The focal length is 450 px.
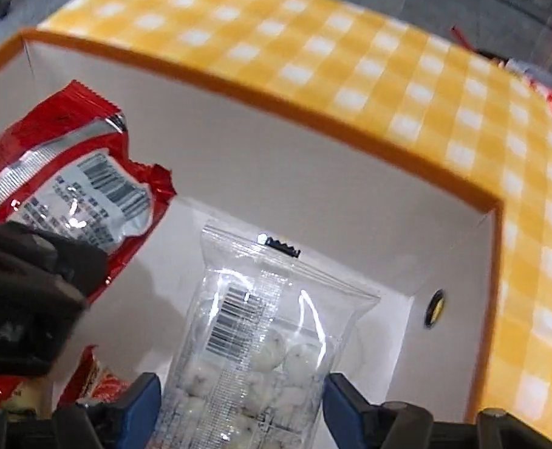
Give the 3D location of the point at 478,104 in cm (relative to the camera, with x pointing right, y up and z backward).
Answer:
(21.9, 13.3, -45.0)

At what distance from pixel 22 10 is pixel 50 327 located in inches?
57.74

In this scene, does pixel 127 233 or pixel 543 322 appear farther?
pixel 543 322

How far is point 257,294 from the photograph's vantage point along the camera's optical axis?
0.481 feet

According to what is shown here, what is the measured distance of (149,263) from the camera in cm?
28.6

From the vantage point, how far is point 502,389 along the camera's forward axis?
0.906 ft

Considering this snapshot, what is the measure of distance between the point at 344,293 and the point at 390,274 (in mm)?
146

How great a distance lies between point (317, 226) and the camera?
28.2 cm

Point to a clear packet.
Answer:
[257,353]

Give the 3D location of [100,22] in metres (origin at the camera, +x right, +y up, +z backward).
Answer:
(-0.183, 0.223, -0.433)

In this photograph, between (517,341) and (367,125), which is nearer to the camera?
(517,341)

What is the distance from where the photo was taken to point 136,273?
28.1 centimetres

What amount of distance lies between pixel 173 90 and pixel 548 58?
187.9 centimetres

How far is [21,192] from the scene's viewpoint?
0.454 feet

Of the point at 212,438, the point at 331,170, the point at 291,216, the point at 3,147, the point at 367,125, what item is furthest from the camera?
the point at 367,125

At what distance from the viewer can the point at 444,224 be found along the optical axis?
0.780 feet

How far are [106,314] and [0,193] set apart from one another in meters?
0.142

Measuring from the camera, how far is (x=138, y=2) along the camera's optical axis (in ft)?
1.523
